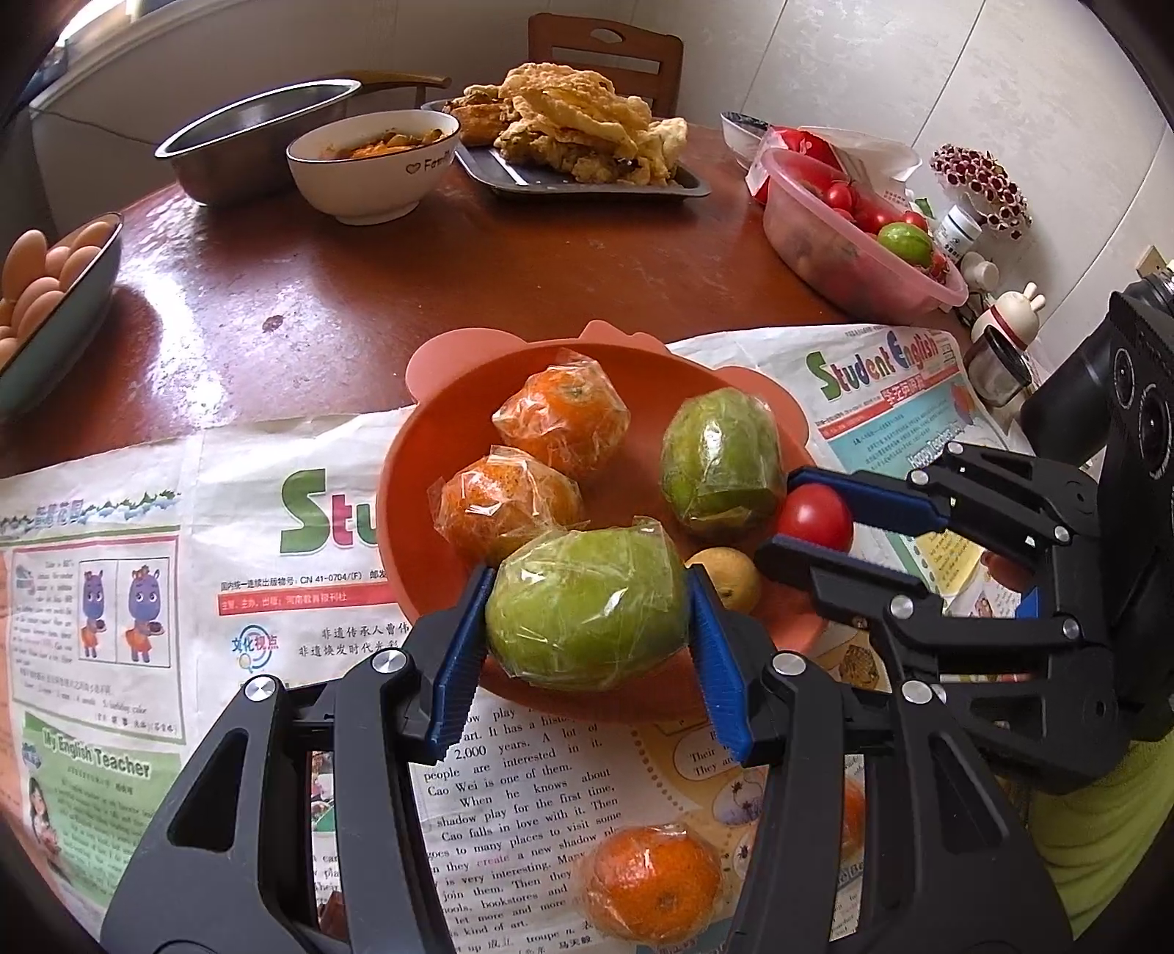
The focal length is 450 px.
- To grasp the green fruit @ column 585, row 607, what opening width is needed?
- Maybe 0.047 m.
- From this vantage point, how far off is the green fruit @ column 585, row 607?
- About 0.094 m.
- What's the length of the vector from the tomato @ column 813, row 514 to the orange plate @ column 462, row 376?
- My estimate is 0.123 m.
